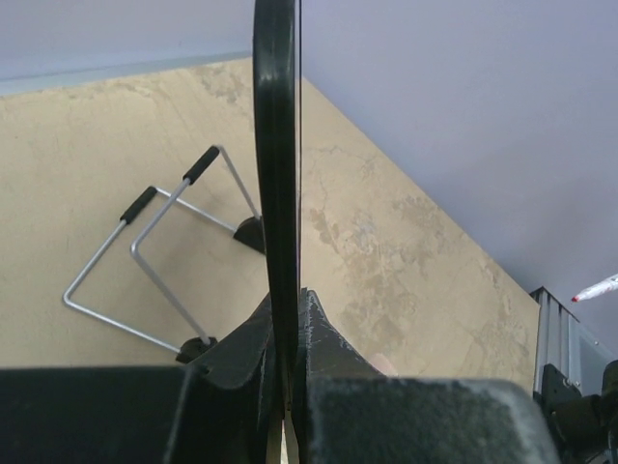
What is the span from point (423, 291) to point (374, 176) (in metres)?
0.222

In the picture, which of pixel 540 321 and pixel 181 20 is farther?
pixel 540 321

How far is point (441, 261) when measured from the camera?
24.18 inches

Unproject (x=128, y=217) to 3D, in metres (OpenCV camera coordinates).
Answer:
(-0.181, -0.018, 0.364)

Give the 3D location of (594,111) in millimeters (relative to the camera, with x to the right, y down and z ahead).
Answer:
(434, -192, 578)

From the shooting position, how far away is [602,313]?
2.327ft

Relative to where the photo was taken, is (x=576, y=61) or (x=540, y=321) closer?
(x=576, y=61)

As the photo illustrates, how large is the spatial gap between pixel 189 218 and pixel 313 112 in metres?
0.364

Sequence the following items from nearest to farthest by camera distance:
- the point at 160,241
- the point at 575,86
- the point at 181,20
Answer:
the point at 160,241, the point at 181,20, the point at 575,86

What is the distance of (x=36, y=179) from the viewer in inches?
13.47

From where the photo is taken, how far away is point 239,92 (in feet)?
1.944

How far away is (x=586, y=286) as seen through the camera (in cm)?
70.1

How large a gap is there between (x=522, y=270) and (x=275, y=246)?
2.606 ft

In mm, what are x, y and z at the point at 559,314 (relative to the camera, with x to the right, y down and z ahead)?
(470, 153, 716)

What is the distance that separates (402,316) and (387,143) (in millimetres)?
398

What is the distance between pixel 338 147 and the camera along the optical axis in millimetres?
651

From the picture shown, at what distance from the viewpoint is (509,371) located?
0.544 m

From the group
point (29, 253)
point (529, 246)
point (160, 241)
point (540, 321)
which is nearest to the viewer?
point (29, 253)

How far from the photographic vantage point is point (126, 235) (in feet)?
1.170

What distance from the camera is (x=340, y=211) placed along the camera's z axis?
1.805 ft

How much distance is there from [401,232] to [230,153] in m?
0.289

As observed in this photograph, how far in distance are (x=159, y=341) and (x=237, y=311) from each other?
0.259 feet
